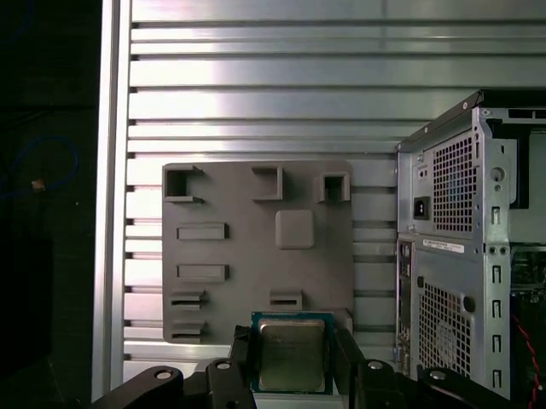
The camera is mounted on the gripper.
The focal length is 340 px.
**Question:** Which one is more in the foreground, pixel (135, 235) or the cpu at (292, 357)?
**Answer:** the cpu at (292, 357)

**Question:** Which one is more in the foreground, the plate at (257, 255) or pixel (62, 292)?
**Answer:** the plate at (257, 255)

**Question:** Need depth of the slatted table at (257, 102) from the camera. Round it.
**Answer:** about 40 cm

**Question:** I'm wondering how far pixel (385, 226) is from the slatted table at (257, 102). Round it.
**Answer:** about 21 cm

